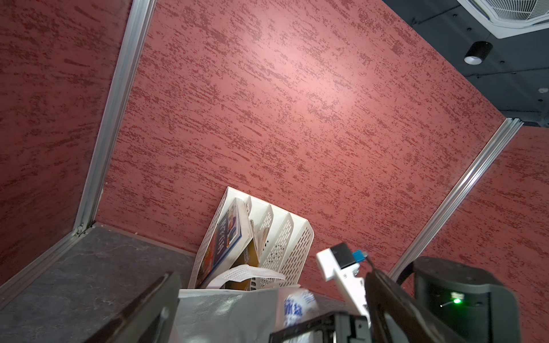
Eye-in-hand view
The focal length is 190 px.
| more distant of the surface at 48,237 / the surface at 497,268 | The surface at 497,268. |
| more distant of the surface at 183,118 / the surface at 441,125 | The surface at 441,125. |
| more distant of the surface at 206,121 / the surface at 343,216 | The surface at 343,216. |
